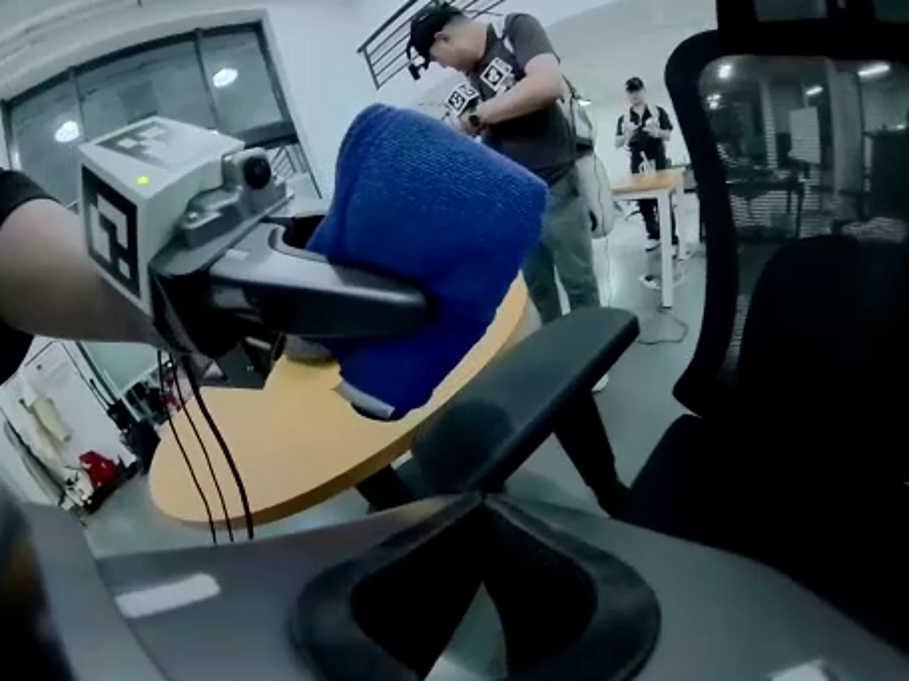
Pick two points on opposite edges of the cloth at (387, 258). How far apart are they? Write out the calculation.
Physical size ≈ 8.7 cm
Edge pixels: (323, 223), (493, 317)
Size in the image = √((493 - 323)² + (317 - 223)²) = 194 px
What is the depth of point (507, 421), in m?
0.209
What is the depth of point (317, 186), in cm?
342.9
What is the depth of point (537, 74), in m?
0.719
